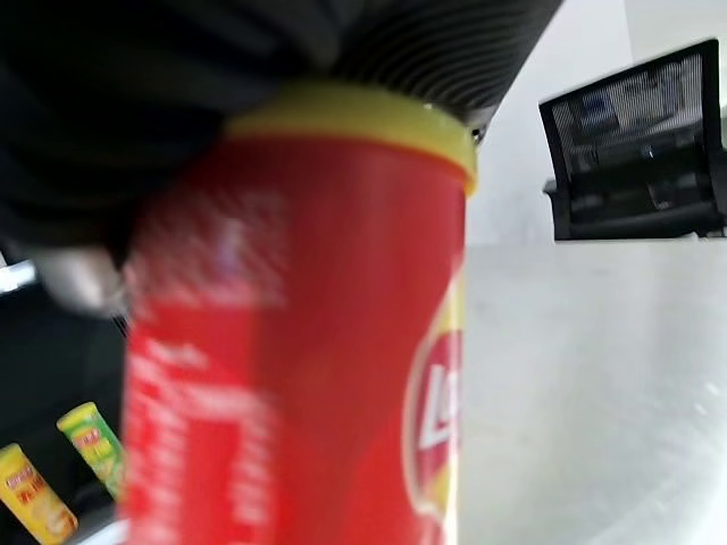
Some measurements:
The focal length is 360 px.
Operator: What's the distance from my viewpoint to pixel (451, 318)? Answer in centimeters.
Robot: around 7.1 centimeters
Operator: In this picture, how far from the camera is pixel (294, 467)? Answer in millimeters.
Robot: around 60 millimeters
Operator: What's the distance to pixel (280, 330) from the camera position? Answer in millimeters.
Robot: around 60 millimeters
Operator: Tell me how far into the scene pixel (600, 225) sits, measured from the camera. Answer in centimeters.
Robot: around 113.1 centimeters
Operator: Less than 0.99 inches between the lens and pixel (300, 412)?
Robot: no
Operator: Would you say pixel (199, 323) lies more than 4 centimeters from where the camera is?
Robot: yes
